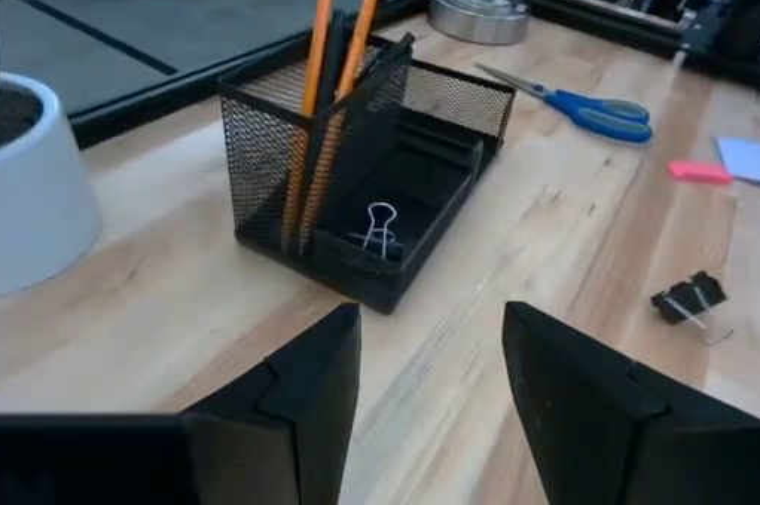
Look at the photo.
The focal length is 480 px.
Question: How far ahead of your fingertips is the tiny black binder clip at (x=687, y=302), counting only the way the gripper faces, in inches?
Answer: ~5.8 inches

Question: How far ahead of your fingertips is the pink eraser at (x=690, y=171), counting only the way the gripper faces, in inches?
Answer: ~11.9 inches

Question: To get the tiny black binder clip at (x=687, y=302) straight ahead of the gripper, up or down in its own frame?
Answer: down

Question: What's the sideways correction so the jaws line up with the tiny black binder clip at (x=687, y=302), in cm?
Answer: 15.7 centimetres right

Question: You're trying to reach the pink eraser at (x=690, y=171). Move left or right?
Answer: right

